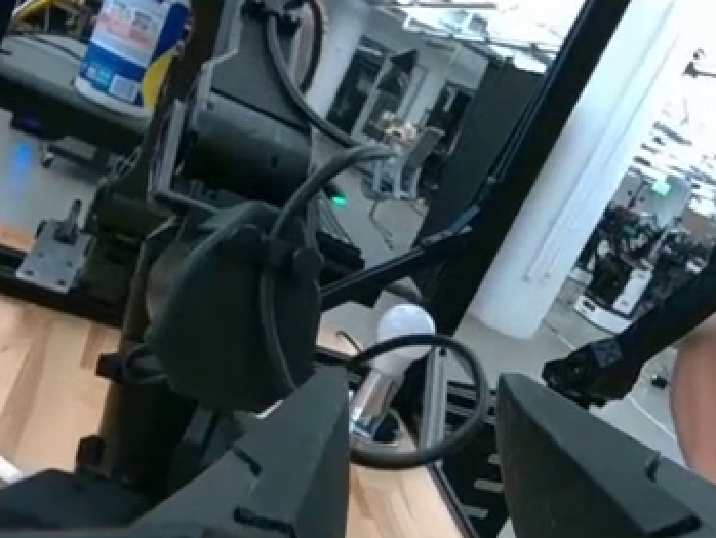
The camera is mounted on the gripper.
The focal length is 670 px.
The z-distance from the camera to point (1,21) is 0.94 m.
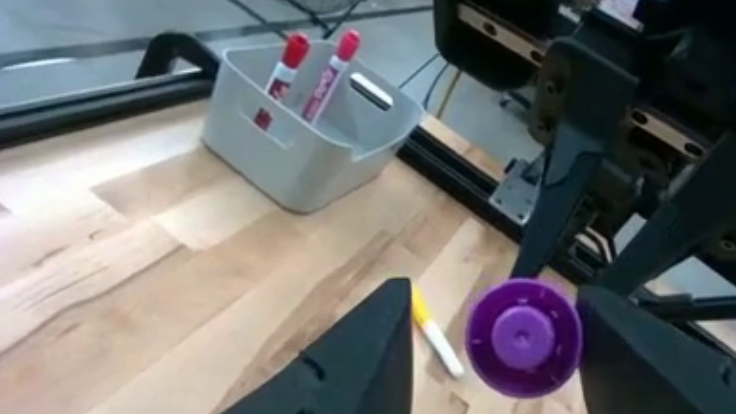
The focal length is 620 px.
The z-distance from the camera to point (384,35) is 3.82 m.
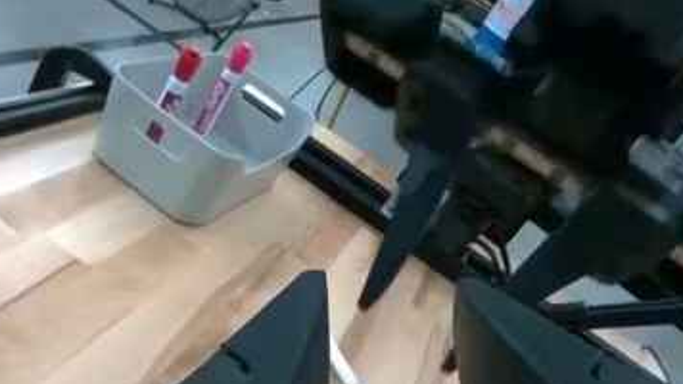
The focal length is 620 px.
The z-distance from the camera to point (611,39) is 0.18 m.
